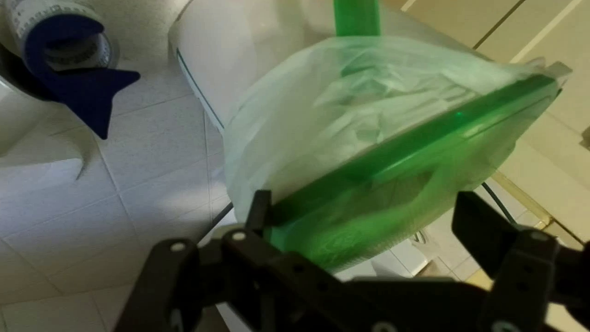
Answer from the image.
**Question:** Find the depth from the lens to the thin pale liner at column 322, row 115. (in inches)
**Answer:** 6.3

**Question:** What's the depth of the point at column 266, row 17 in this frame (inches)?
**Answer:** 8.5

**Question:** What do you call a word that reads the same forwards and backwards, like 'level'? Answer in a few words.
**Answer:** A palindrome

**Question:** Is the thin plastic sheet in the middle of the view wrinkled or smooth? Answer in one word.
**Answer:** Wrinkled

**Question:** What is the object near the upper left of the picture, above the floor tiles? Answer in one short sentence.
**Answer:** It is a dark blue object with a curved part and a pointed, flared end.

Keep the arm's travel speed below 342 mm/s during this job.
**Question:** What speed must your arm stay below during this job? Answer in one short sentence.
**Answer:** My arm must stay below 342 mm/s.

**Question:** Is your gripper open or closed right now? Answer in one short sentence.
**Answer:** My gripper is open, with its fingers spread apart.

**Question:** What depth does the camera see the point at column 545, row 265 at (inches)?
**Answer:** 3.6

